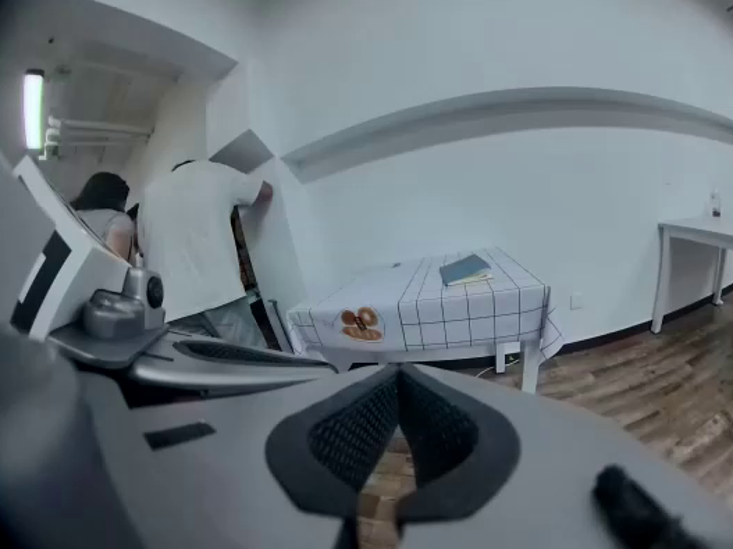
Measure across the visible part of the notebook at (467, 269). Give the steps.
True span ≈ 15.3 cm
Edge pixels: (441, 276), (486, 265)
Span in pixels = √((486 − 441)² + (276 − 265)²) = 46 px
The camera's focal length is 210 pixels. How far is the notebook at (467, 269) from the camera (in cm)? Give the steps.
Depth = focal length × true span / span in pixels = 210 × 15.3 / 46 = 69.8 cm
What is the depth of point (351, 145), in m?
1.074
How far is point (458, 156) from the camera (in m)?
0.966
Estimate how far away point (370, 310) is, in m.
0.578
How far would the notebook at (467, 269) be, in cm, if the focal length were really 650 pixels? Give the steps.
Depth = focal length × true span / span in pixels = 650 × 15.3 / 46 = 216.2 cm
